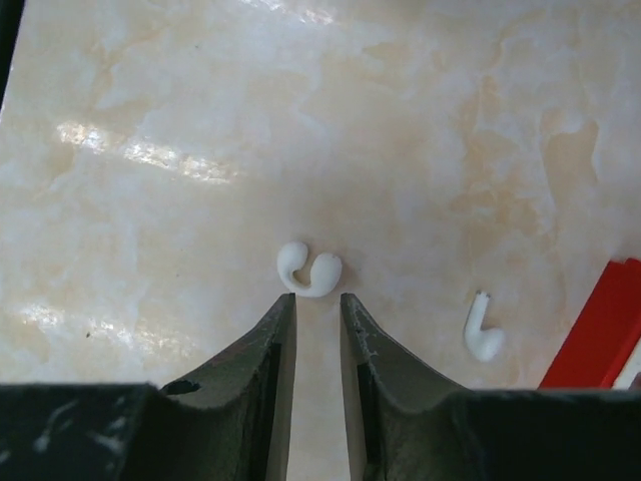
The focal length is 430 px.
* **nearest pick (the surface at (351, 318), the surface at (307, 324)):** surface at (351, 318)
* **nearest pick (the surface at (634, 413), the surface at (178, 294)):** surface at (634, 413)
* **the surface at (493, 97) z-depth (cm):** 19
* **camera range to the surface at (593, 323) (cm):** 20
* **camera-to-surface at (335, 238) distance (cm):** 19
